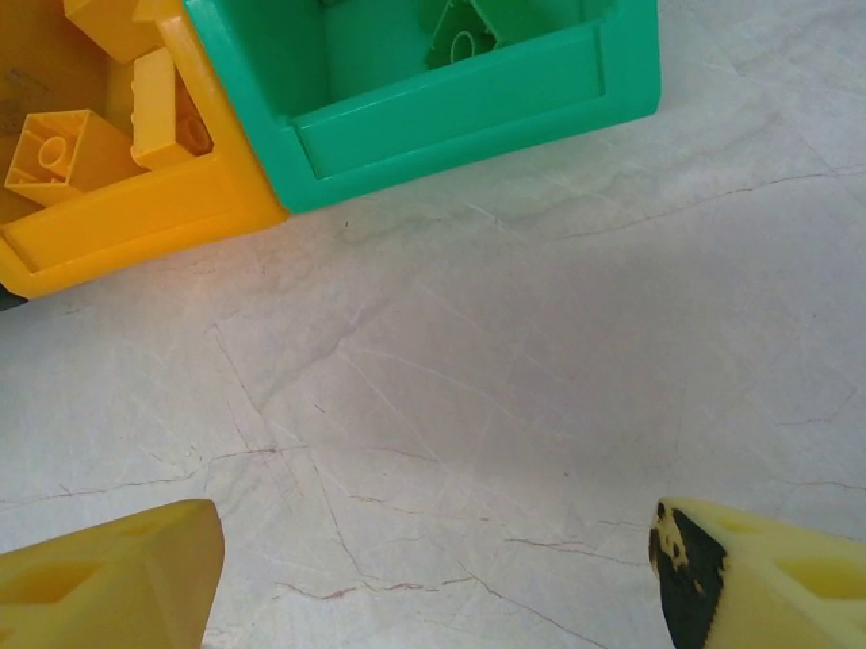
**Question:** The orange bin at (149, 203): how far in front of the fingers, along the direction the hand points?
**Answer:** ~11.4 centimeters

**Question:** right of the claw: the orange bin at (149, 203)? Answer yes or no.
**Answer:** no

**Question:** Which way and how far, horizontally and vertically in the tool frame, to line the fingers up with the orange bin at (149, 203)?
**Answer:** left 9.8 centimeters and up 3.0 centimeters

